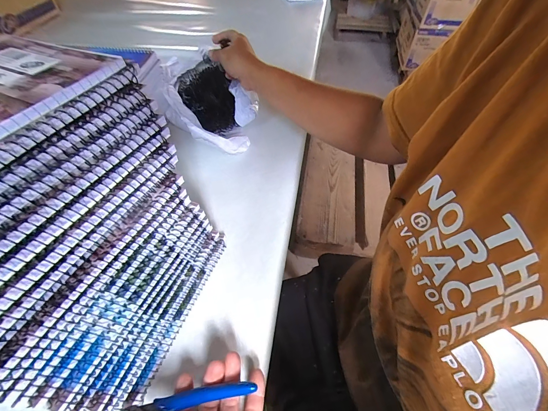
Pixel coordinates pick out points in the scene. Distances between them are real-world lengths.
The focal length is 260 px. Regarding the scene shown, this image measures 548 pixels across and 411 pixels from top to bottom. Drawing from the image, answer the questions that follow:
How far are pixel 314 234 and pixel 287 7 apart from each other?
89.7cm

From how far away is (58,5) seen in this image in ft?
3.082

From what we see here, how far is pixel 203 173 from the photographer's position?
0.449 m

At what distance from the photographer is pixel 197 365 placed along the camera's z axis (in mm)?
268

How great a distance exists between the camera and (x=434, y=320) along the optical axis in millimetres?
193

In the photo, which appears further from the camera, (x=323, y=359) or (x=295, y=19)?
(x=295, y=19)

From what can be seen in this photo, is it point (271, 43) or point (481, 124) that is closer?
point (481, 124)

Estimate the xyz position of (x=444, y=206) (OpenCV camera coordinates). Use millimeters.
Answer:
(132, 1, 202)

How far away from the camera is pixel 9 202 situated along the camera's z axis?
143 millimetres

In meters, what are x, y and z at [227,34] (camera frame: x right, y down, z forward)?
(-0.078, -0.291, 0.445)

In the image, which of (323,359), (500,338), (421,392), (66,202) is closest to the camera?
(500,338)

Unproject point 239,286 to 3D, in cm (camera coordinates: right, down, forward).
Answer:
(-4.2, 9.9, 32.1)

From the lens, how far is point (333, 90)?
359 mm

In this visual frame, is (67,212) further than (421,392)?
No

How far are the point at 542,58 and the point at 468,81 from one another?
4.3 centimetres

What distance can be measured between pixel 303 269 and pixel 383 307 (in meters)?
0.974

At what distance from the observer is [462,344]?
0.159 meters

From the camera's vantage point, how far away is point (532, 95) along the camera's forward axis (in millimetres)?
154

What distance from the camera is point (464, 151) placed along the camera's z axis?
0.188 metres

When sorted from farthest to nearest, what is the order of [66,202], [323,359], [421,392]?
[323,359], [421,392], [66,202]

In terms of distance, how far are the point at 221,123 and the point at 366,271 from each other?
372 millimetres

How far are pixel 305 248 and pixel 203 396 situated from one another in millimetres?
948

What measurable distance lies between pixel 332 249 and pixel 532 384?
987 millimetres
